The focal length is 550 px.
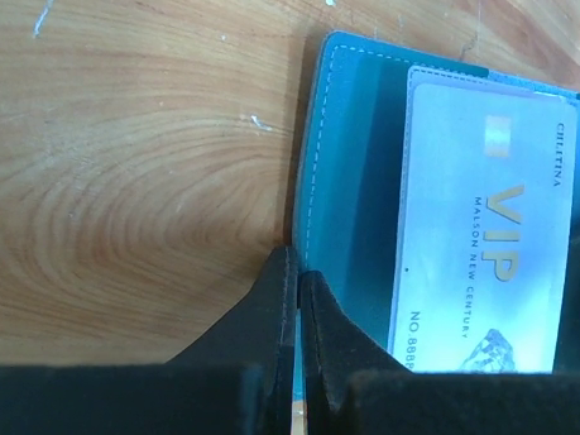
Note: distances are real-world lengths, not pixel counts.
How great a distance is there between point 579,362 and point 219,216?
12.0 cm

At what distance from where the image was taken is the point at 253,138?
5.49 inches

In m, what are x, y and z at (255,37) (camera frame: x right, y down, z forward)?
(-0.008, -0.044, 0.134)

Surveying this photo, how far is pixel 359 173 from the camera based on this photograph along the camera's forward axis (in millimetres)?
151

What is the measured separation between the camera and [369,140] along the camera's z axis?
0.494ft

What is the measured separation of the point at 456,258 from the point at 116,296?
0.278 ft

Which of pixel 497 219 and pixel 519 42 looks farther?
pixel 519 42

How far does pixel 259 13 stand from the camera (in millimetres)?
134

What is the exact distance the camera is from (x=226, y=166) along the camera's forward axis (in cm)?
13.6

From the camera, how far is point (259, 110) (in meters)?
0.139

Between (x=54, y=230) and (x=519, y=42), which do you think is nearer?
(x=54, y=230)

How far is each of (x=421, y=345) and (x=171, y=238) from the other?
0.070 meters

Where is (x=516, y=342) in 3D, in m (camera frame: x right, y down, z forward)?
(0.063, 0.035, 0.150)

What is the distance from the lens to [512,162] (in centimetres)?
14.2

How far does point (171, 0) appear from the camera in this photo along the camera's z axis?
11.9 centimetres

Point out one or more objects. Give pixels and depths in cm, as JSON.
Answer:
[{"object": "pale VIP credit card", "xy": [487, 239], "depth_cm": 14.3}]

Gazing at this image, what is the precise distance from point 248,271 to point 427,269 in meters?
0.047

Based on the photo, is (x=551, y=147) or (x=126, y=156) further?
(x=551, y=147)
